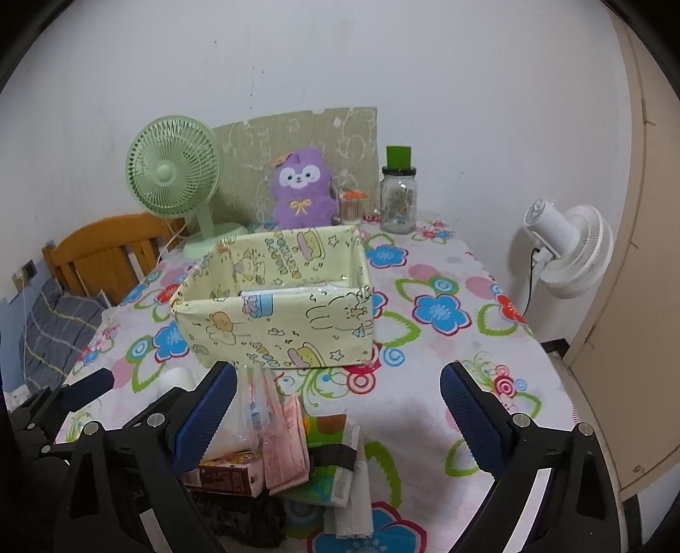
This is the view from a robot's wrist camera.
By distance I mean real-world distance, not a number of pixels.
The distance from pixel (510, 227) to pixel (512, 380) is 64.0 cm.
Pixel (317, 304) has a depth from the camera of 21.7 cm.
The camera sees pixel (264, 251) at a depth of 34.8 cm.
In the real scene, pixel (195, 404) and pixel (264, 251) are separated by 29.3 cm, point to point.
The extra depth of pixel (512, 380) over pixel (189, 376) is 3.3 cm.
